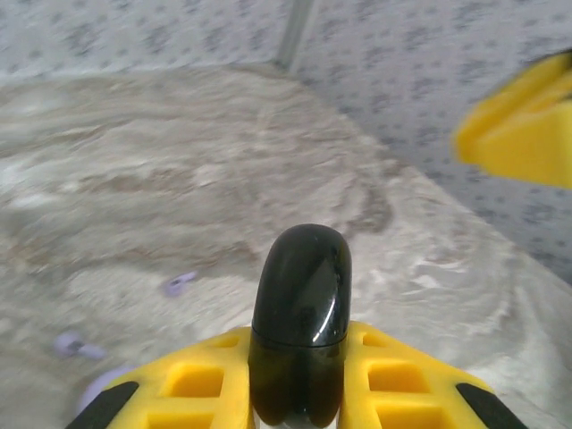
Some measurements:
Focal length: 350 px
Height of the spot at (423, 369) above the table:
22 centimeters
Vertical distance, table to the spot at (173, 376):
21 centimeters
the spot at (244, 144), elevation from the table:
0 centimeters
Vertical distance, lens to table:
28 centimeters
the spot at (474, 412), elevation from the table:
23 centimeters
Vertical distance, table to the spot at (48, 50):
2 centimeters
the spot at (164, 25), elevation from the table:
6 centimeters
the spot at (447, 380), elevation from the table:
23 centimeters
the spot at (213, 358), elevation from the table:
21 centimeters
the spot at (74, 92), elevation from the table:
0 centimeters
